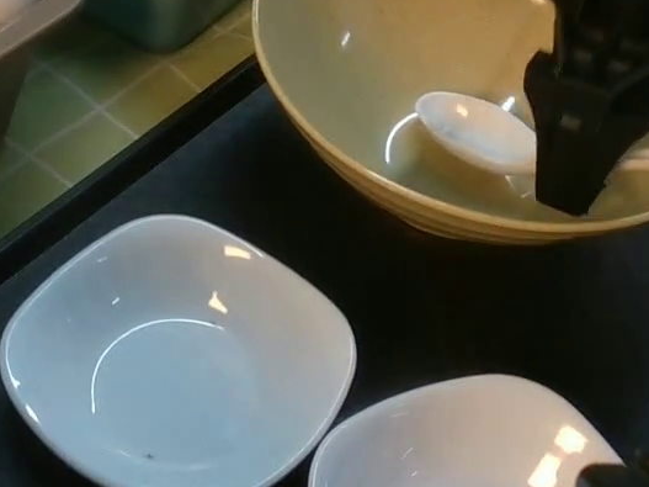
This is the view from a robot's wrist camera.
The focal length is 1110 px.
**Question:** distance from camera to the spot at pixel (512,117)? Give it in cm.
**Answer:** Roughly 56.8 cm.

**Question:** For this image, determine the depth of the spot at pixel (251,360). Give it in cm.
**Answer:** Roughly 45.2 cm.

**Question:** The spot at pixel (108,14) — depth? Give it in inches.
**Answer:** Roughly 23.1 in.

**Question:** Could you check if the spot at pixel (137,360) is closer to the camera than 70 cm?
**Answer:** Yes.

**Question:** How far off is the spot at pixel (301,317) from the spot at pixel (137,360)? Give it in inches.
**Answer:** Roughly 2.7 in.

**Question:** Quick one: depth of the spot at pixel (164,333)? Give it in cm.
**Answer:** Roughly 45.4 cm.

